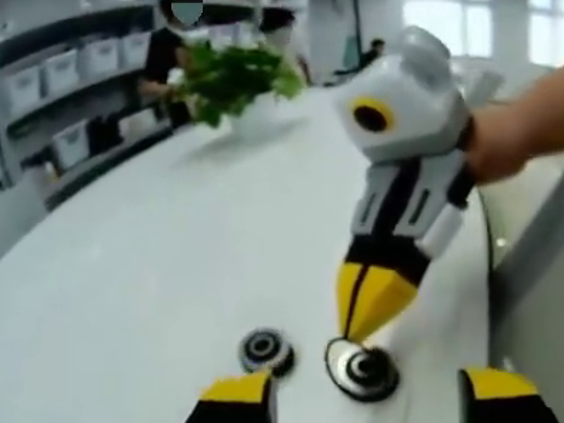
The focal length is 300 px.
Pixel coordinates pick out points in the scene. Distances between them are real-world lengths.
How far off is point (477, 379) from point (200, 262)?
34.7 centimetres

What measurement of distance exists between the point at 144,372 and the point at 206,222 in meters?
0.264

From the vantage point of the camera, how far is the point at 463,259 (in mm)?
271

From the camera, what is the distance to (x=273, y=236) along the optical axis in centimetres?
39.0

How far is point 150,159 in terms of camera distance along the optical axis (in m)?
1.000

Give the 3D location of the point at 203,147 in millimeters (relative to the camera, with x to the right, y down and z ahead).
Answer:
(-253, -197, 923)

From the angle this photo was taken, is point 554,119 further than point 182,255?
No

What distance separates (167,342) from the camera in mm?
269

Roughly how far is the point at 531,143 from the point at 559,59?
521.8cm

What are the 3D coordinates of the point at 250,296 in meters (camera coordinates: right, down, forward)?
(-0.034, 0.085, 0.302)

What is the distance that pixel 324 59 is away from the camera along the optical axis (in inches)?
181.23

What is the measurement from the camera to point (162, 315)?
30.5cm

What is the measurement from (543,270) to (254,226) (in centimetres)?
35.2

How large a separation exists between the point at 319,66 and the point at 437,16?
6.972 feet

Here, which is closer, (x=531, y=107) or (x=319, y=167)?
(x=531, y=107)

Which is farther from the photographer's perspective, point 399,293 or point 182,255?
point 182,255

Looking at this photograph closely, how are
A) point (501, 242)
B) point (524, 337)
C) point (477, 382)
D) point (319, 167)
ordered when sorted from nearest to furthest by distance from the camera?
point (477, 382)
point (524, 337)
point (501, 242)
point (319, 167)

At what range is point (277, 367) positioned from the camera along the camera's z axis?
0.676 feet

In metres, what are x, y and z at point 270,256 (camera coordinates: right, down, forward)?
(-0.014, 0.052, 0.353)

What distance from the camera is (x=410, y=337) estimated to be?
0.696ft

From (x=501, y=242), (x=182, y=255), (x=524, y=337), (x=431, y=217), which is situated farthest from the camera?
(x=182, y=255)

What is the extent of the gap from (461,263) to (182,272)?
0.327 meters

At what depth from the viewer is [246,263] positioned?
0.352m
